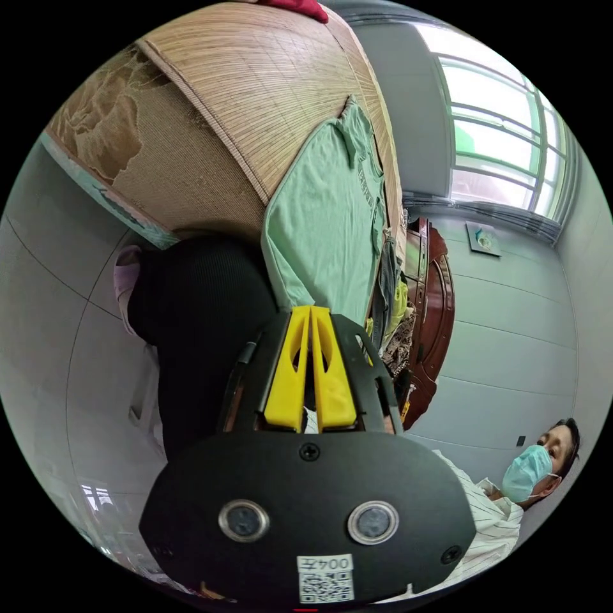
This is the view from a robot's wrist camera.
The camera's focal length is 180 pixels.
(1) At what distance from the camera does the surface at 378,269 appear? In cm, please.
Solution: 78.0 centimeters
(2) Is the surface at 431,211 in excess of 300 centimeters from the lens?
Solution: No
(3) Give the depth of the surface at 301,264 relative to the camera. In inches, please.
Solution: 9.1 inches
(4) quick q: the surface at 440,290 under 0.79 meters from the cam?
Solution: No
